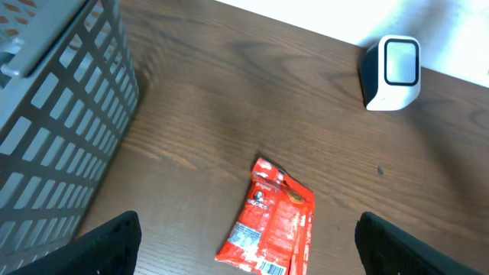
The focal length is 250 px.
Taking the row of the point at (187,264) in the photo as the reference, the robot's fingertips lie above it.
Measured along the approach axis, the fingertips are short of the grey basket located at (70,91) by 13.3 cm.
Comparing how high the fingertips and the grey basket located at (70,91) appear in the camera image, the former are lower.
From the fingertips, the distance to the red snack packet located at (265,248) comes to 29.7 cm.
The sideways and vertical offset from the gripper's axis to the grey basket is 14.8 cm to the left and 1.6 cm up.
